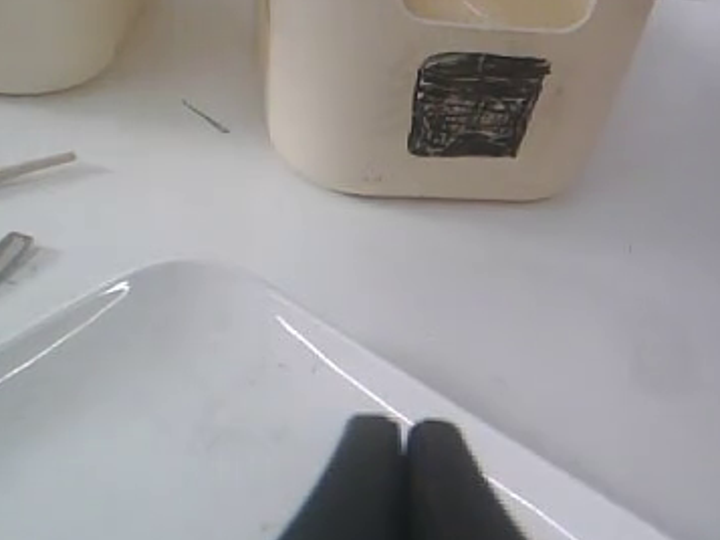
Q1. How far to the left or right of where the gripper is pointing is the large white plate @ [126, 466] in centimetres? Roughly is fine. Reply in plain English.
A1. Maybe 8 cm to the left.

Q2. gripper pushed 40 cm where it points... still short of the large white plate @ [126, 466]? Write 1 for yes and 0 for no.
A2. 0

